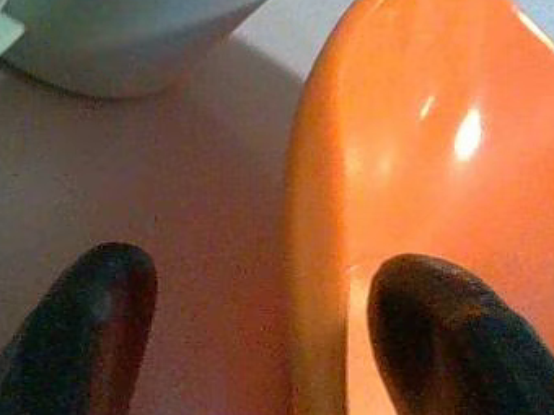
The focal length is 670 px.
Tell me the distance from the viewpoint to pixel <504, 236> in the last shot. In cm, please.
20.9 cm.
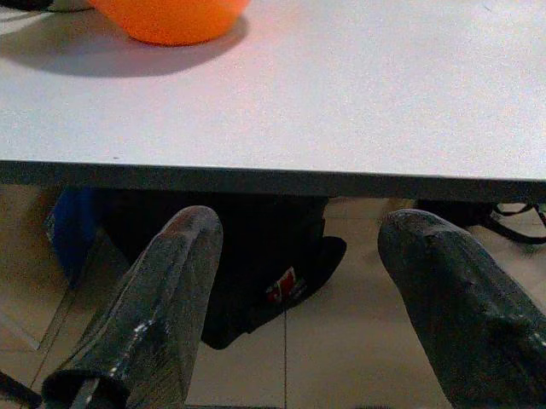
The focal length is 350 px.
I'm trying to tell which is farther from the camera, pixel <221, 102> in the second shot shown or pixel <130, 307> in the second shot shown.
Pixel <221, 102> in the second shot shown lies farther out.
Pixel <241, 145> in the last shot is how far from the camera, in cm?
19.1 cm from the camera.
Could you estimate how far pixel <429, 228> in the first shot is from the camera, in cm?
Estimated at 20.2 cm.
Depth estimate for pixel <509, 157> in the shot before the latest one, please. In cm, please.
20.5 cm, roughly.
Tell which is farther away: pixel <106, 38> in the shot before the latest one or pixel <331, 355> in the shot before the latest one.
Probably pixel <106, 38> in the shot before the latest one.
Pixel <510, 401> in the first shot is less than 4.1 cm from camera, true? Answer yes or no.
No
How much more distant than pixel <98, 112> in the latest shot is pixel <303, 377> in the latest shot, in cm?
Roughly 54.5 cm farther from the camera.
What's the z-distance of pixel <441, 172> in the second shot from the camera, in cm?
It's about 17.6 cm away.
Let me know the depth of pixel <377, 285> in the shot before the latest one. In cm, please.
Pixel <377, 285> in the shot before the latest one sits about 10.0 cm away.
